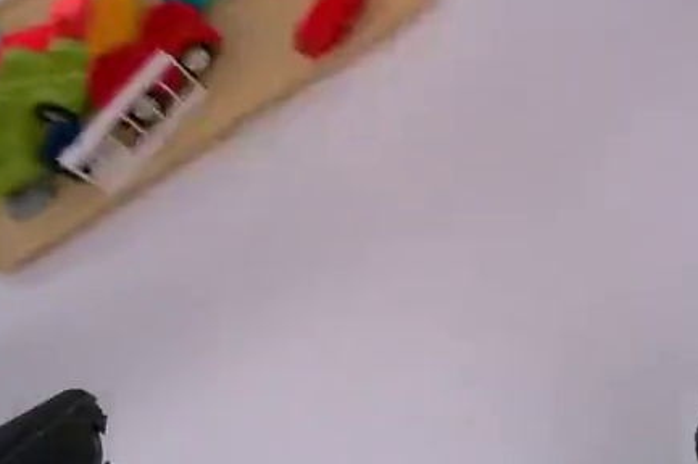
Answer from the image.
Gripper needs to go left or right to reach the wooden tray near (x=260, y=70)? Left
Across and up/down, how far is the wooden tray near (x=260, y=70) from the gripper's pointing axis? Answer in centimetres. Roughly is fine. 10 cm left; 4 cm down
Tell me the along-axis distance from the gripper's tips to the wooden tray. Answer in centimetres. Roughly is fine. 36 cm
